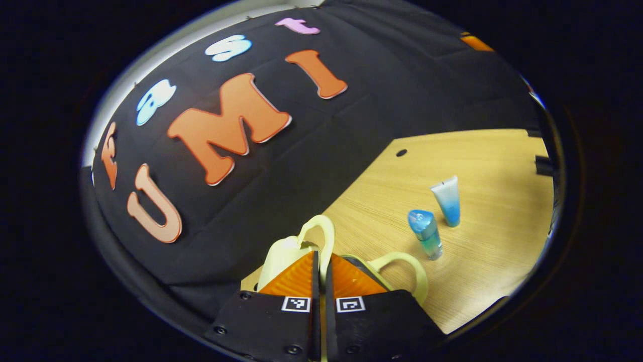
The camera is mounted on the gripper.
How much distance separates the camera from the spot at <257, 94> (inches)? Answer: approx. 17.3 in
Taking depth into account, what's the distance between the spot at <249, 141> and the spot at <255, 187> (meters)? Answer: approx. 0.175 m
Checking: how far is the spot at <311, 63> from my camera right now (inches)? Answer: approx. 19.0 in
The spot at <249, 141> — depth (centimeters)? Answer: approx. 47.0 cm
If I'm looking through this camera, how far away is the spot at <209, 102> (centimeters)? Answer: approx. 37.8 cm
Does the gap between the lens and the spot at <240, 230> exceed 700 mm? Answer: nope
